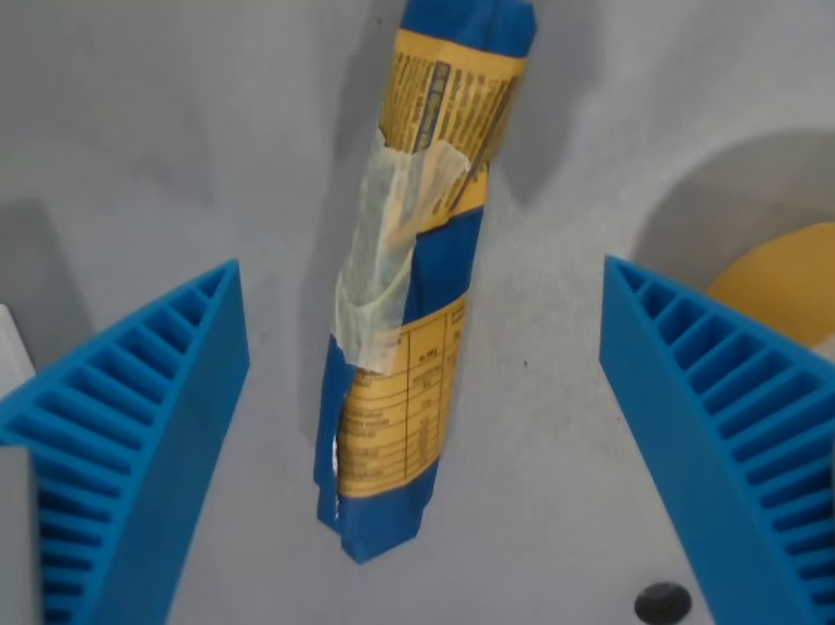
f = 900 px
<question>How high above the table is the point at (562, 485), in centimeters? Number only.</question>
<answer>0.0</answer>
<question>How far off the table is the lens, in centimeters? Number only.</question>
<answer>22.8</answer>
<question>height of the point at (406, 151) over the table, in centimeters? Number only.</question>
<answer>3.5</answer>
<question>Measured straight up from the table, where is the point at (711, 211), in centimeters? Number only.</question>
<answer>0.0</answer>
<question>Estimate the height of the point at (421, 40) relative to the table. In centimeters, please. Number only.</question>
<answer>2.8</answer>
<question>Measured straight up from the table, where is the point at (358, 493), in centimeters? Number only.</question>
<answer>3.6</answer>
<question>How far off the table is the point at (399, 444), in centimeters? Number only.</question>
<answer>3.2</answer>
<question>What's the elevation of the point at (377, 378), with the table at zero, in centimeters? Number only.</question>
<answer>3.6</answer>
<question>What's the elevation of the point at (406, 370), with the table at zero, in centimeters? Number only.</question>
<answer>3.1</answer>
